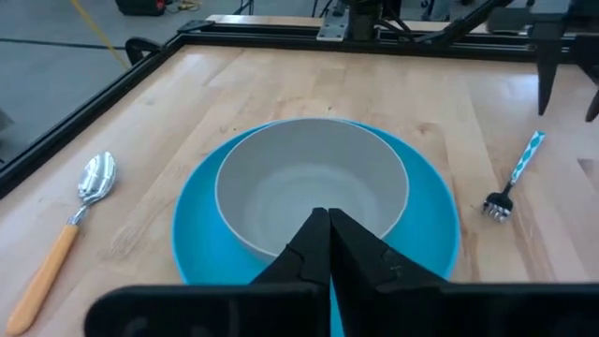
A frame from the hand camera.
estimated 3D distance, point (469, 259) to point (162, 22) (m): 3.787
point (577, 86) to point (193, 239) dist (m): 0.572
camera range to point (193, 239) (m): 0.266
